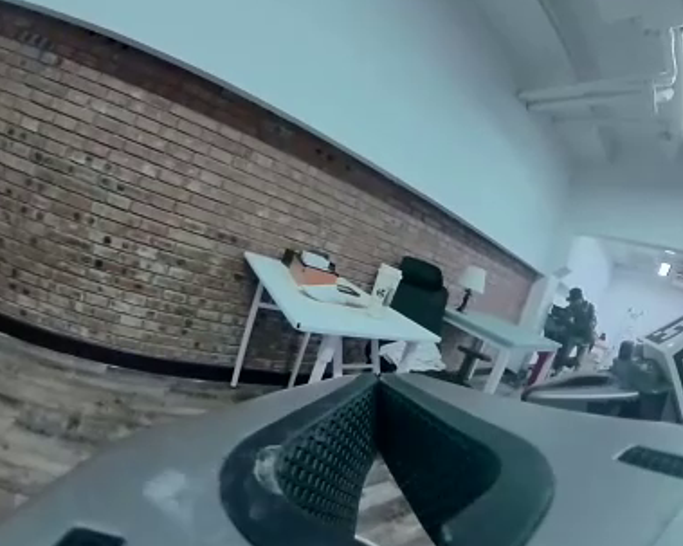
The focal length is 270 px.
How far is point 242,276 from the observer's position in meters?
1.38

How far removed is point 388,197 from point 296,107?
2.604ft

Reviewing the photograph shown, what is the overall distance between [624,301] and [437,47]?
5.33 metres

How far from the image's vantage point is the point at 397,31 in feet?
4.04

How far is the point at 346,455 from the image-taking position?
0.244 ft

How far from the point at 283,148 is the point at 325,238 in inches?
21.25

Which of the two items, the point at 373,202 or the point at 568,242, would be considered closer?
the point at 373,202

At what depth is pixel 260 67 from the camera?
1.01 m

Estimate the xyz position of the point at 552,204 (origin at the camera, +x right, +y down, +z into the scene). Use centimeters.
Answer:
(250.8, -78.0, 262.5)

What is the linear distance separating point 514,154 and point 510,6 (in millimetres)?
1290

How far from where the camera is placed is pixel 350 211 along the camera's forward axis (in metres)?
1.57

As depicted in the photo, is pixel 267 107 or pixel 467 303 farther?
pixel 467 303

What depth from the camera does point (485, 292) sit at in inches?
99.51

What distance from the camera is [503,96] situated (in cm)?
179.0

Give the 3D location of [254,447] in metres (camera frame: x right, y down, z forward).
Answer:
(-0.019, 0.037, 0.053)

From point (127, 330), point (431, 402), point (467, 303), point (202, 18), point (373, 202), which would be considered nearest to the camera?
point (431, 402)

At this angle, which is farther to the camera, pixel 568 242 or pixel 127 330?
pixel 568 242

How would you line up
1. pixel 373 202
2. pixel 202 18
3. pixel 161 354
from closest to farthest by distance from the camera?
pixel 202 18 < pixel 161 354 < pixel 373 202

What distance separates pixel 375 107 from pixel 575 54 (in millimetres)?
2051

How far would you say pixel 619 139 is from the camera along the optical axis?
206.4 centimetres

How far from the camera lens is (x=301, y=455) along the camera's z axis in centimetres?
5.9

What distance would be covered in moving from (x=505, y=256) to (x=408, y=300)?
1.58 meters

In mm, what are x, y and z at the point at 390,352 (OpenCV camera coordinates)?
(266, 449, 1494)
